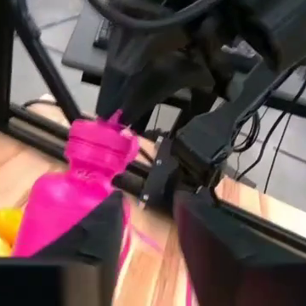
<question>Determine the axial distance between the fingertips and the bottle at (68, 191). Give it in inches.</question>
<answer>2.2 in.</answer>
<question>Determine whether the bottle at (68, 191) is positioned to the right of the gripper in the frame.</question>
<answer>No.</answer>
